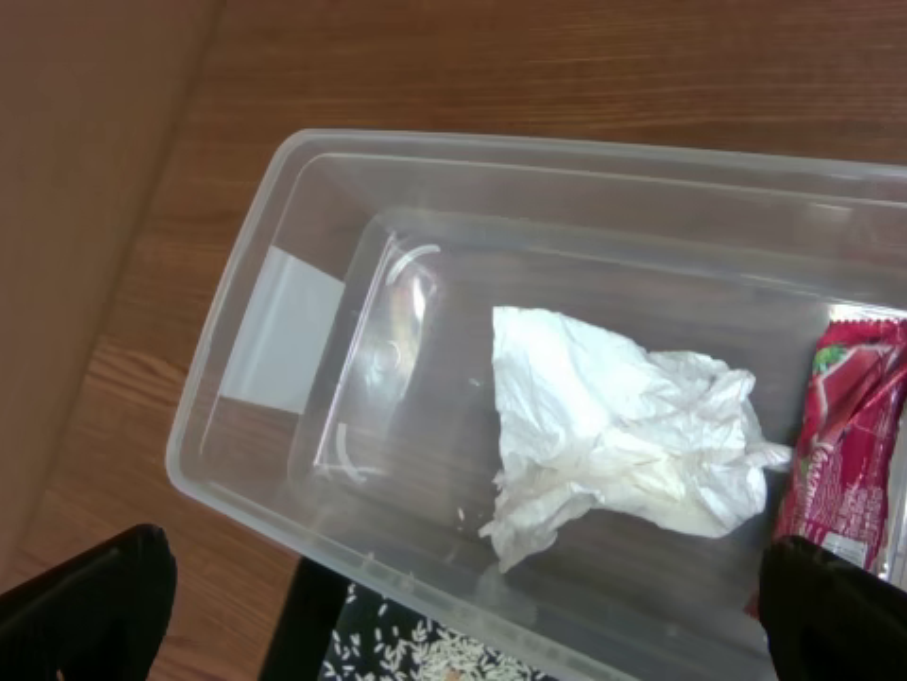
Laterally, the red wrapper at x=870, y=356 lies away from the gripper tips by 0.167 meters to the right.
To grasp the white tissue, the jaws have to slide right.
